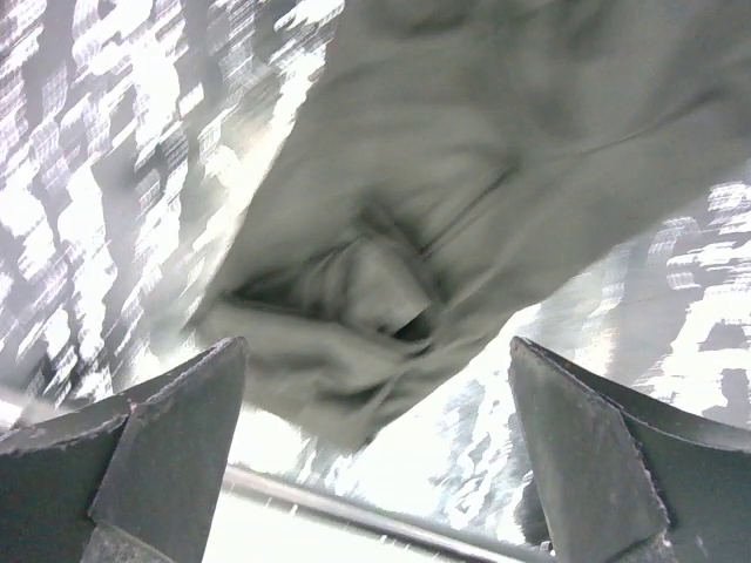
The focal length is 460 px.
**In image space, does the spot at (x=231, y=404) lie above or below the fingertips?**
below

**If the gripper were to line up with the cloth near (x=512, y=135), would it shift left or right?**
right

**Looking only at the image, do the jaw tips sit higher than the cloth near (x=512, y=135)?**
no

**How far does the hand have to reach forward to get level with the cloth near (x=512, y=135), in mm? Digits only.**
168

